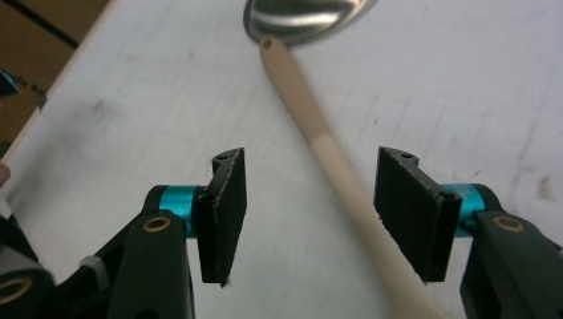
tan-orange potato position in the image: No tan-orange potato visible
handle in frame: YES
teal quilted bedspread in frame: NO
